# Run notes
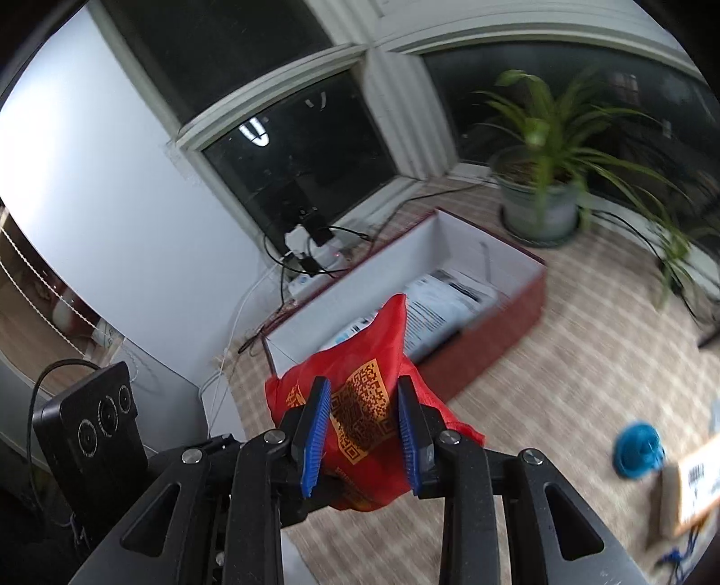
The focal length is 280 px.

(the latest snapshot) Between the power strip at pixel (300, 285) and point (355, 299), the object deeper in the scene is the power strip at pixel (300, 285).
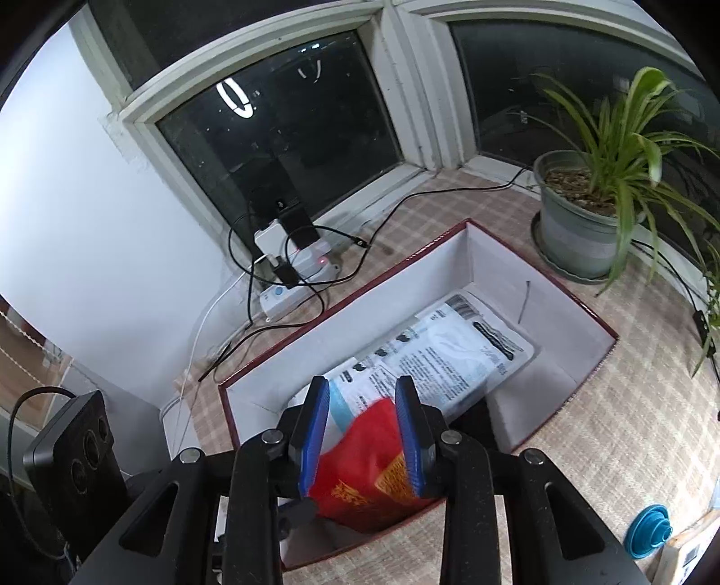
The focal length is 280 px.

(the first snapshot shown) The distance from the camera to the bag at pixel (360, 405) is 11.2 cm.
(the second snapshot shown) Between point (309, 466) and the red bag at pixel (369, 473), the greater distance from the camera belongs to the red bag at pixel (369, 473).
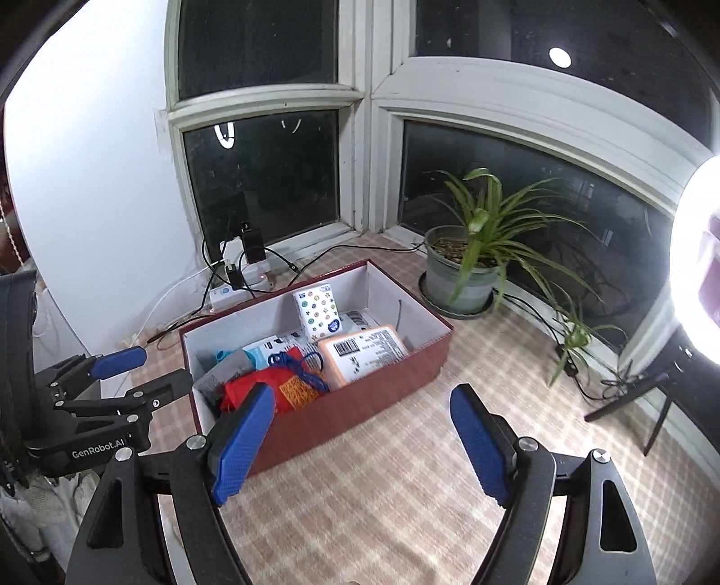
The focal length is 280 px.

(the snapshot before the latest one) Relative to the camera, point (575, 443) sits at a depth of 18.7 cm.
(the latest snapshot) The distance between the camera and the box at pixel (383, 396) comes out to 31.9 cm.
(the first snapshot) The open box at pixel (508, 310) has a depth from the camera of 23.6 cm.
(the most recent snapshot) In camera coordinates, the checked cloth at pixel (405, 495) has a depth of 26.3 cm.
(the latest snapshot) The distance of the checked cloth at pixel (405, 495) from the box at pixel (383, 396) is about 12.4 cm.
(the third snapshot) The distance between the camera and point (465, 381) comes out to 38.3 cm.
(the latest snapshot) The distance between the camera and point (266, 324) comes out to 39.4 cm.
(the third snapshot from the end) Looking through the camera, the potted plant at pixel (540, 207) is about 23.7 cm away.
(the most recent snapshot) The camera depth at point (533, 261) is 45.5 cm.
